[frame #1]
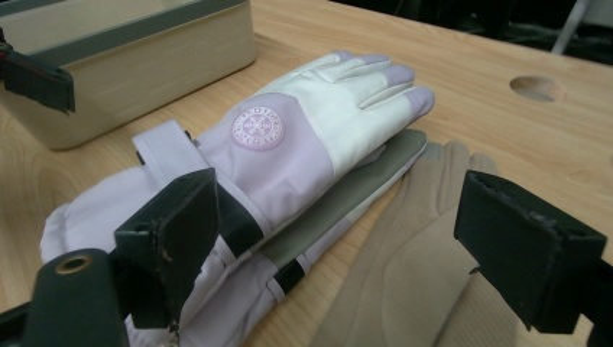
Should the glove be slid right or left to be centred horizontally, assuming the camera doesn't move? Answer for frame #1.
left
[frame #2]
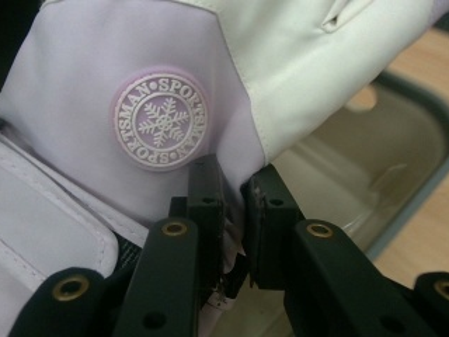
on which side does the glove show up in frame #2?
left
